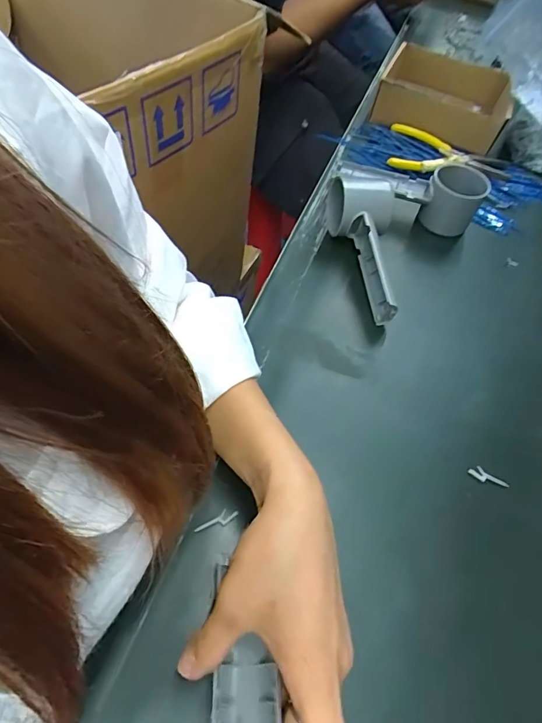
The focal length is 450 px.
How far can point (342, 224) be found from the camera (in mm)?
460

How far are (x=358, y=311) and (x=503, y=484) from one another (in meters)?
0.184

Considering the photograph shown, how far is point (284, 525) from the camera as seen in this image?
0.217 metres

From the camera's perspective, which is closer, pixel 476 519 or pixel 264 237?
pixel 476 519

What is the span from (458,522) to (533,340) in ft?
0.646

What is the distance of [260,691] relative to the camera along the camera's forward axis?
22.7cm

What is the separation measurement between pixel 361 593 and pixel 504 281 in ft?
1.095

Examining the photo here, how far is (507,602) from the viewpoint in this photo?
29.3 cm

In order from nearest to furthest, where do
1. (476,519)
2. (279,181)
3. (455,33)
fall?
(476,519)
(455,33)
(279,181)

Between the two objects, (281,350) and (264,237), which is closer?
(281,350)

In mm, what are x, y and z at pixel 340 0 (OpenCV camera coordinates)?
(127, -659, 820)

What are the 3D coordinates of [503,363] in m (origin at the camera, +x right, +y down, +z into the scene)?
(0.208, 0.002, 0.400)

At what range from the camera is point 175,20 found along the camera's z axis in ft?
1.723

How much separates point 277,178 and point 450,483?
902mm

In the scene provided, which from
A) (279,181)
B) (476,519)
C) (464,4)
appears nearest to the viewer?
(476,519)

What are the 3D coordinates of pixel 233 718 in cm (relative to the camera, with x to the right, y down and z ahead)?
(-1.9, 17.8, 22.4)

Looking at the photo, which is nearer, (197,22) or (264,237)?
(197,22)

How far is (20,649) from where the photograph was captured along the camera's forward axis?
0.117 m

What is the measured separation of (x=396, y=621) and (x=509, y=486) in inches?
5.01

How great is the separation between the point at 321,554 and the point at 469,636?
15.2cm

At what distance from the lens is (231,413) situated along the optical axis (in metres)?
0.269

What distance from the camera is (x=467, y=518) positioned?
320 mm

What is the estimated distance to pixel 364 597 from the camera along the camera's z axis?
0.983ft
